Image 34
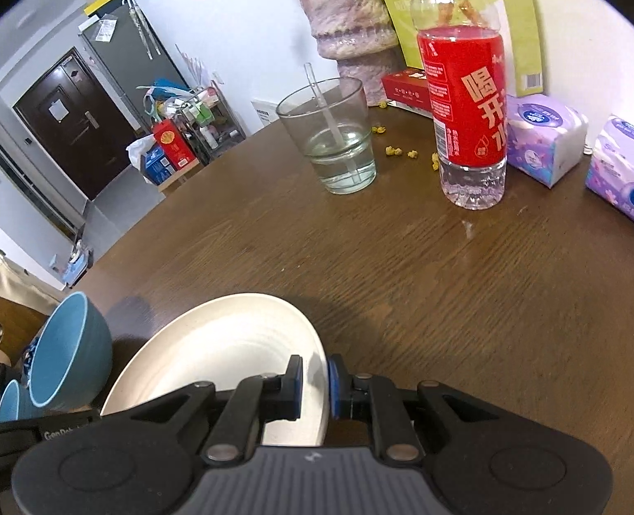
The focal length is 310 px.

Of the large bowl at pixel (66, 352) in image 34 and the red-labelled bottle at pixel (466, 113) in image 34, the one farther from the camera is the large bowl.
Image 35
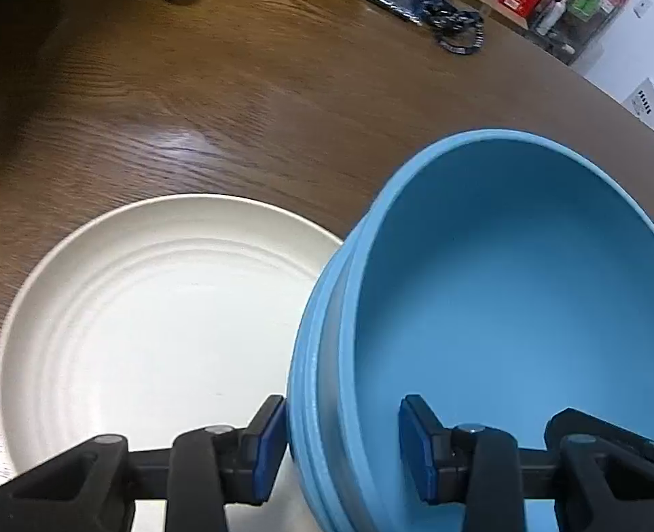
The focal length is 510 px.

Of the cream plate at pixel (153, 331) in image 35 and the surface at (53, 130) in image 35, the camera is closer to the cream plate at pixel (153, 331) in image 35.
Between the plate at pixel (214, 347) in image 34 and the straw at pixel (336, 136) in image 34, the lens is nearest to the plate.
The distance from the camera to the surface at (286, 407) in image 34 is 9.2 cm.
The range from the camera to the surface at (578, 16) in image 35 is 168.1 cm.
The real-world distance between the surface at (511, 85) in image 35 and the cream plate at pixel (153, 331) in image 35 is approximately 48.1 cm.
